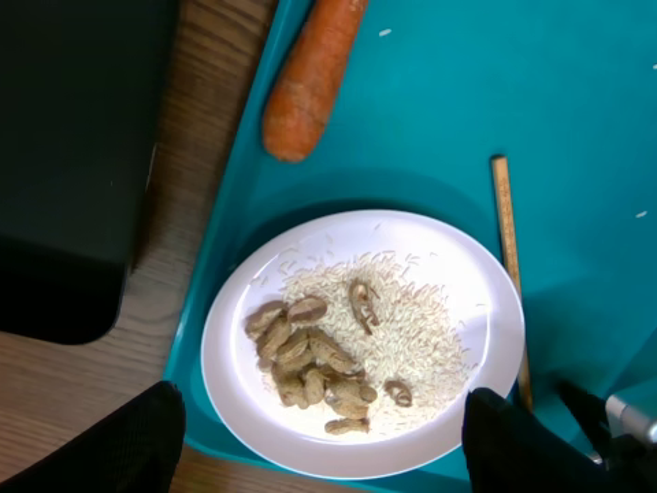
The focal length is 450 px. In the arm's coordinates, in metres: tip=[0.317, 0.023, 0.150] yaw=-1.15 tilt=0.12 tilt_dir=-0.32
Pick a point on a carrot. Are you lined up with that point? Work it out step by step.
Carrot: at (312, 76)
Spot straight below the gripper: (302, 208)
Gap right in the image ≈ 0.004 m
Gap up in the image ≈ 0.066 m
Image right, in the arm's axes = (cos(yaw), sin(yaw)) = (cos(-1.15), sin(-1.15)) = (0.408, -0.913)
Image up, in the arm's axes = (-sin(yaw), cos(yaw)) = (0.913, 0.408)
Move = gap right × image right + gap up × image up = 0.004 × (0.408, -0.913) + 0.066 × (0.913, 0.408) = (0.062, 0.023) m
Goal = tip + move = (0.317, 0.023) + (0.062, 0.023) = (0.379, 0.046) m
Distance to move = √(0.062² + 0.023²) = 0.066 m
Lined up (within 0.02 m)? 0.066 ≥ 0.02, so no
